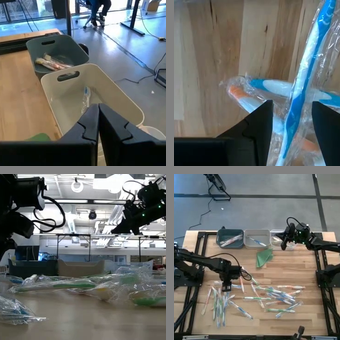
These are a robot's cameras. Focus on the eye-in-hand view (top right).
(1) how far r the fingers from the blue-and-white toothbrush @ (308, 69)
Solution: 3 centimetres
